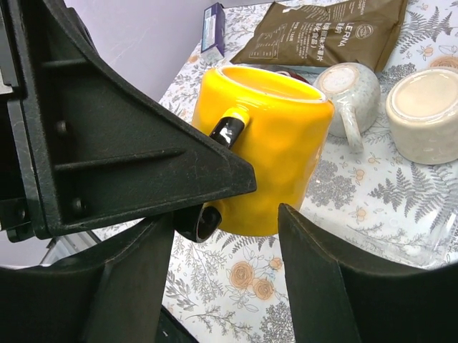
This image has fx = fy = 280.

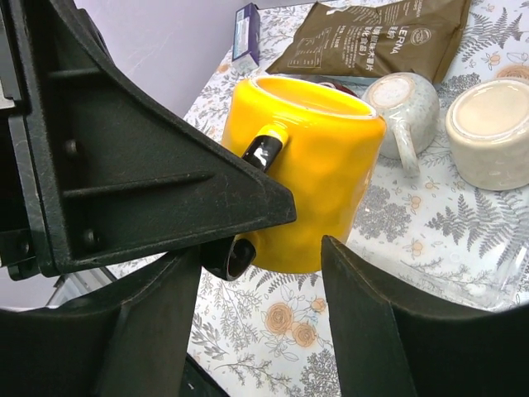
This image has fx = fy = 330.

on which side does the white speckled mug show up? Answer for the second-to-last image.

right

